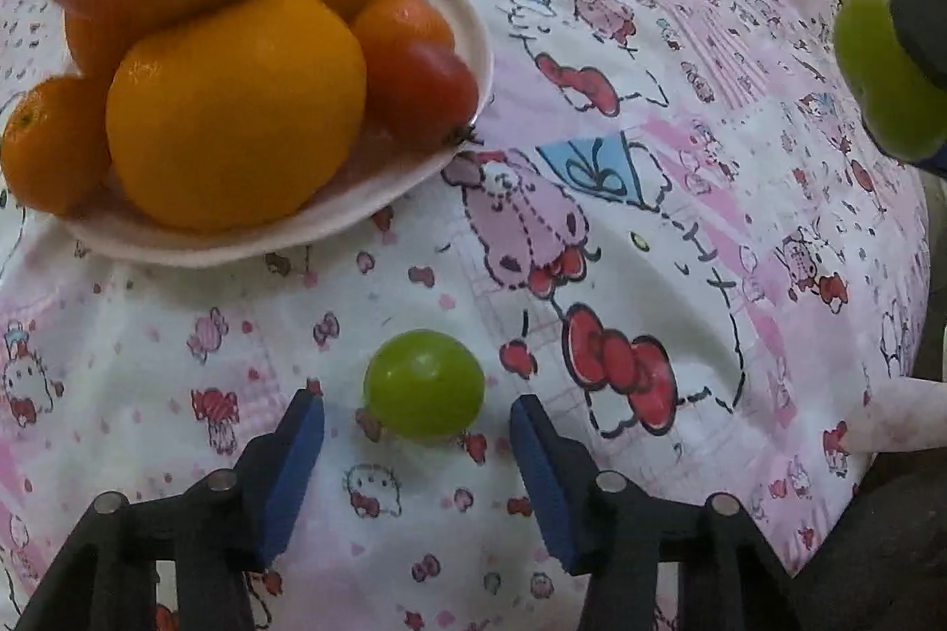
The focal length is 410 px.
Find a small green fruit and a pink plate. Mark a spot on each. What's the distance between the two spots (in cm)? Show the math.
Small green fruit: pixel (425, 384), depth ~ 10.4 cm
Pink plate: pixel (379, 178), depth ~ 12.1 cm
Difference across the image ~ 6.0 cm
Depth difference = 12.1 - 10.4 = 1.7 cm
Straight-line distance = sqrt(difference across the image**2 + depth difference**2) = sqrt(6.0**2 + 1.7**2) = 6.2 cm
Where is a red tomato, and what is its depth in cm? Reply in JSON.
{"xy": [423, 89], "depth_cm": 10.6}
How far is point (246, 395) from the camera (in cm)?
11.7
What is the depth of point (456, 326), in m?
0.133
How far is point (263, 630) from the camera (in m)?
0.089
